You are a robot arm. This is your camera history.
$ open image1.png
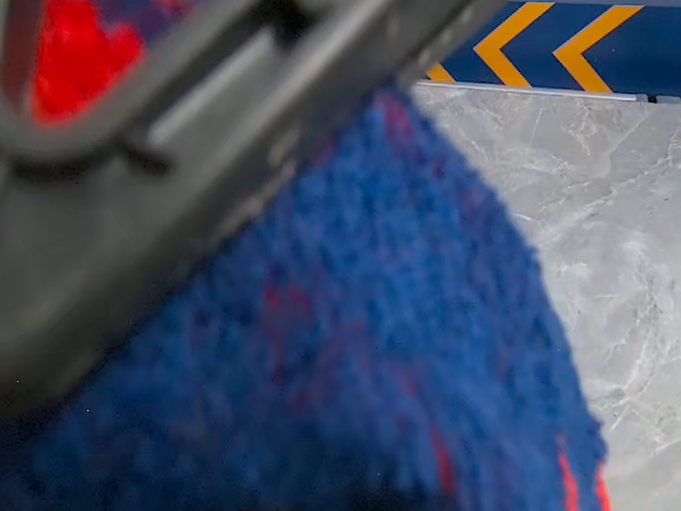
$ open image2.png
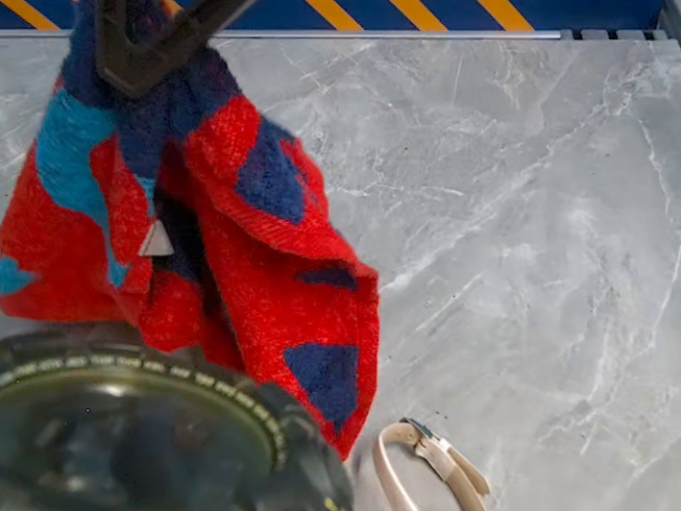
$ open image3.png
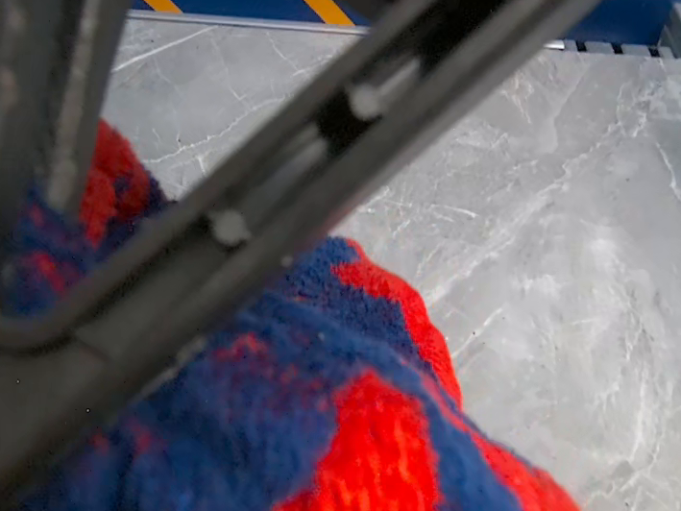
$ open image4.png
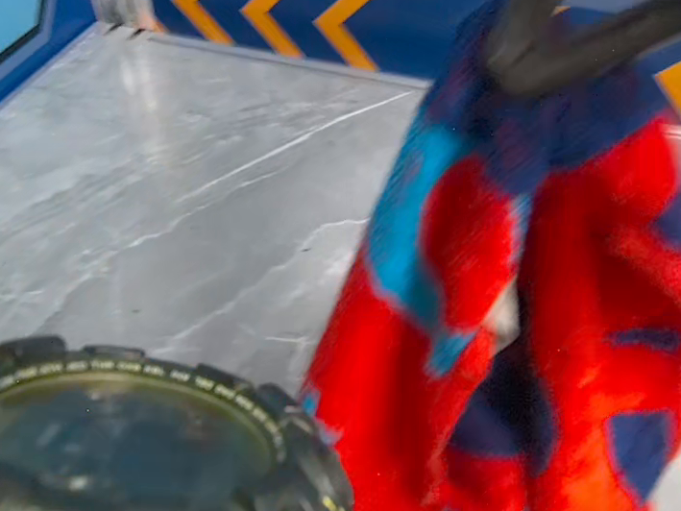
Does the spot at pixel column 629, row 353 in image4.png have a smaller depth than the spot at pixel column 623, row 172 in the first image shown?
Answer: Yes.
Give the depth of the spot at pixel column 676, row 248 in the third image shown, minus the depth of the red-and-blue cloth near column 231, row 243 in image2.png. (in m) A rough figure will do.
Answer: 0.15 meters.
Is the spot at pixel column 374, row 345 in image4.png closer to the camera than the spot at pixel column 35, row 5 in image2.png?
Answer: Yes.
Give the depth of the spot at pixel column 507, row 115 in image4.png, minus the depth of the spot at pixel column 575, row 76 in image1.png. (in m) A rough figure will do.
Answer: -0.53 meters.
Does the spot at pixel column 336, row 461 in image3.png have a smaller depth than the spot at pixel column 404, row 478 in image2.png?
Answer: Yes.
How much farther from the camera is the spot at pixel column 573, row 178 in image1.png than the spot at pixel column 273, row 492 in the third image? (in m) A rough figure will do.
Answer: 0.45 meters.
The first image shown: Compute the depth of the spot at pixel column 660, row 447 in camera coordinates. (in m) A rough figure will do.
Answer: 0.33 meters.
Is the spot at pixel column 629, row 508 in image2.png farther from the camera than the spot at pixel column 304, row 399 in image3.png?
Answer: Yes.
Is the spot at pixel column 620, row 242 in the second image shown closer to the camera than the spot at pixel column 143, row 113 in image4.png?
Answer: Yes.
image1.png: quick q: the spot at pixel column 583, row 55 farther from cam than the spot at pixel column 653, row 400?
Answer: Yes.
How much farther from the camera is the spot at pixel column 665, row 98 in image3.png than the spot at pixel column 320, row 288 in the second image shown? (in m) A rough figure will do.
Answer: 0.24 meters.
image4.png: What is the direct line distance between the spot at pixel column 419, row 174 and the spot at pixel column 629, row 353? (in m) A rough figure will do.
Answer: 0.07 meters.
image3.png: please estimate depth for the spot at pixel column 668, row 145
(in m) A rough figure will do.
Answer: 0.43 meters.
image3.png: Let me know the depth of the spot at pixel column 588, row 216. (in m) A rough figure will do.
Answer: 0.38 meters.
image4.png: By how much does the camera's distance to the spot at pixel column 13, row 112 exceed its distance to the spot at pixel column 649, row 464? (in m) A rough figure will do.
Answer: 0.38 meters.
